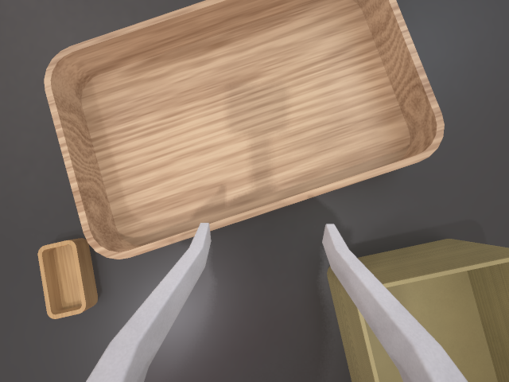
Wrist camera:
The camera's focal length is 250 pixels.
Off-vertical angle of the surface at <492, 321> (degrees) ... 0
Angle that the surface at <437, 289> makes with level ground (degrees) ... 0
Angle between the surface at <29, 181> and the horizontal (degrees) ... 0
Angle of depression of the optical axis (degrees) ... 85
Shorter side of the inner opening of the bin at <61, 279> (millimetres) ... 31
